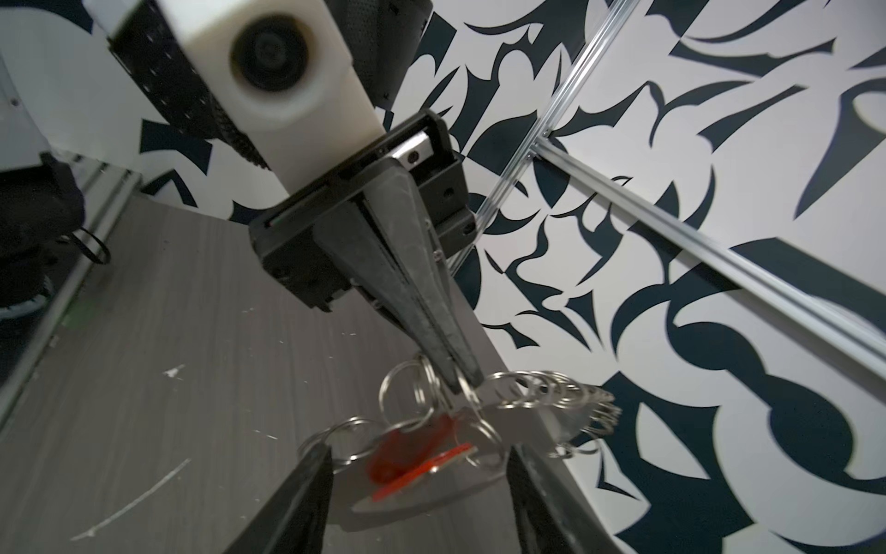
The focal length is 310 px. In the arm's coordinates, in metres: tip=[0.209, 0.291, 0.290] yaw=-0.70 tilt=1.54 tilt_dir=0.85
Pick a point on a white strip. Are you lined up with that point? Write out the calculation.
White strip: at (90, 532)
Spot straight below the gripper: below the picture
Gap right in the picture: about -0.130 m
Gap up in the picture: about 0.063 m
Picture right, in the arm's axes = (cos(yaw), sin(yaw)) = (cos(-0.70), sin(-0.70)) = (0.765, -0.644)
Picture up, in the arm's axes = (-sin(yaw), cos(yaw)) = (0.644, 0.765)
Move = gap right * picture right + gap up * picture up = -0.130 * (0.765, -0.644) + 0.063 * (0.644, 0.765) = (-0.059, 0.132) m
Goal = tip + move = (0.209, 0.291) + (-0.059, 0.132) = (0.150, 0.423) m
Distance to move = sqrt((-0.059)^2 + 0.132^2) = 0.145 m
Lined up (within 0.02 m)? 0.145 >= 0.02, so no
